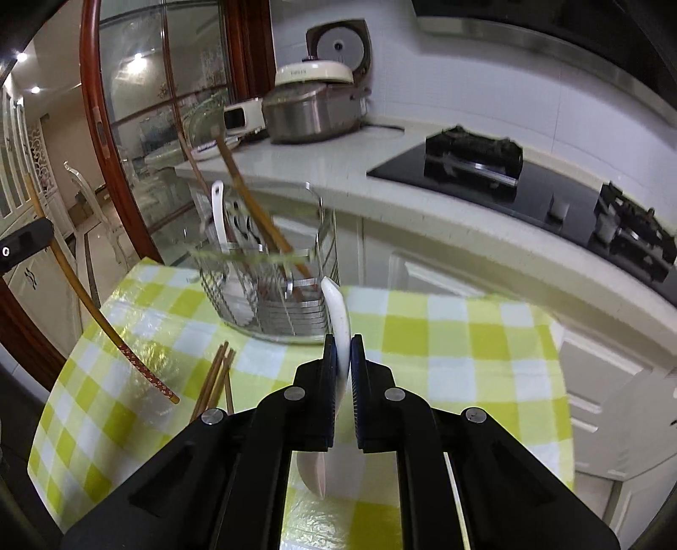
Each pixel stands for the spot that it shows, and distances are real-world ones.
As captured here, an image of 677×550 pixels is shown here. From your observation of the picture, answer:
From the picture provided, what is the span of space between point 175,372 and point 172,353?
0.036 m

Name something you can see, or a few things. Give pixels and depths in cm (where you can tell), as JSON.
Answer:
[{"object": "white spoon", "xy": [337, 313], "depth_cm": 11.1}, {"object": "metal wire utensil basket", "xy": [292, 296]}]

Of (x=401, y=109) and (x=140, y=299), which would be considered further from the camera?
(x=401, y=109)

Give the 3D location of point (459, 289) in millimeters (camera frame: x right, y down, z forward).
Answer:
(200, 15, 409)

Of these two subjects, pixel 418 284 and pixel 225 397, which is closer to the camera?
pixel 225 397

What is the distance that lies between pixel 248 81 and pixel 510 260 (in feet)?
4.233

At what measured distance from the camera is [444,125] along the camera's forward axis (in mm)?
712

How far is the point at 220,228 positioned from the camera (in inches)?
10.76

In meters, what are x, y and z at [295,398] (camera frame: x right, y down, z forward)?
(-0.014, 0.037, 0.076)

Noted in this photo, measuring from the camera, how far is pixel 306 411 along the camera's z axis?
0.073 metres

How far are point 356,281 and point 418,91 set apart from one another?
0.694 metres

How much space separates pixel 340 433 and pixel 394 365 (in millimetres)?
98

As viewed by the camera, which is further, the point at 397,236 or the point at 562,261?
the point at 397,236

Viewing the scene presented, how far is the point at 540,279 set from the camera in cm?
27.7

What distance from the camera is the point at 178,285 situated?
0.409 m

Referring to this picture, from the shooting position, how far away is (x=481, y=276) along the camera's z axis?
36.5 centimetres

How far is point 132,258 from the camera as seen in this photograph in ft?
5.599

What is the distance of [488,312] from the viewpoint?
0.323 metres
